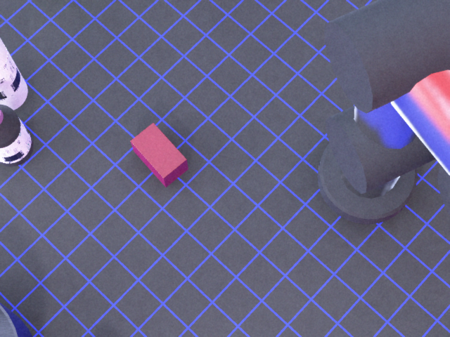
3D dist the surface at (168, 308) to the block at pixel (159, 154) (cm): 20.1
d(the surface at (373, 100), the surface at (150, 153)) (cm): 39.2
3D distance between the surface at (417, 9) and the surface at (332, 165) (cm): 34.9
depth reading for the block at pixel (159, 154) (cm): 112.4
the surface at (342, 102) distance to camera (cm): 119.1
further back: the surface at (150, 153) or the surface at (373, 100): surface at (150, 153)
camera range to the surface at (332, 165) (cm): 112.5
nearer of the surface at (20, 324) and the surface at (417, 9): surface at (417, 9)
